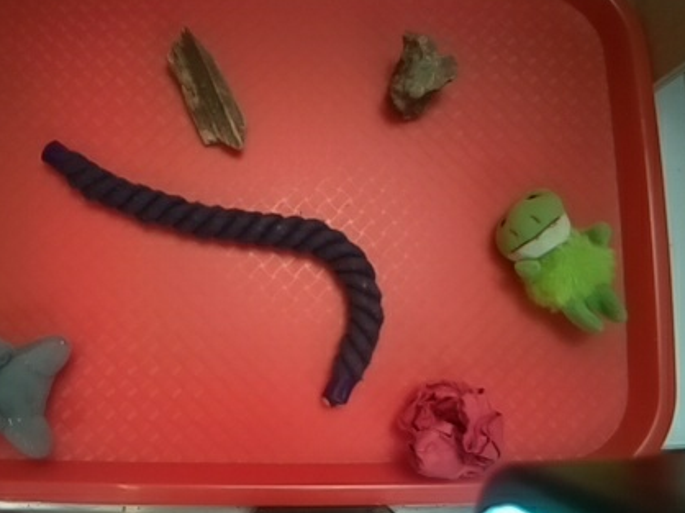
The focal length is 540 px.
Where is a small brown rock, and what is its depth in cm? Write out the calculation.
Position in the image: (423, 74)
Edges: (410, 118), (434, 41)
Apparent size = √((434 − 410)² + (118 − 41)²) = 81 px
Real size ≈ 3.8 cm
Depth = focal length × real size ÷ apparent size = 540 × 3.8 ÷ 81 = 25.3 cm
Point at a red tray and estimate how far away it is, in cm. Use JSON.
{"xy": [267, 485], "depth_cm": 26.0}
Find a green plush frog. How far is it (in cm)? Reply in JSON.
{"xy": [561, 261], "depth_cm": 26.7}
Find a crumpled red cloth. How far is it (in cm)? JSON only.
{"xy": [451, 430], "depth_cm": 26.3}
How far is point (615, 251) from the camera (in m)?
0.285
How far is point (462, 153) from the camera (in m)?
0.288
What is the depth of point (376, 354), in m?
0.278
